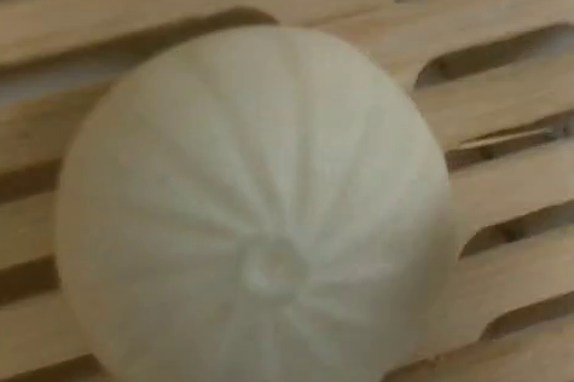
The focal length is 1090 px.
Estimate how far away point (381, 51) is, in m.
0.17
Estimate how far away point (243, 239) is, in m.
0.12
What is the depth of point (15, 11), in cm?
15.3
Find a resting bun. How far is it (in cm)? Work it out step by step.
Position in the image: (255, 221)
Endpoints: (61, 282), (446, 169)
Apparent size = sqrt((446 - 61)^2 + (282 - 169)^2) = 401 px
True size: about 5.0 cm
Depth = focal length * true size / apparent size = 1090 * 5.0 / 401 = 13.6 cm
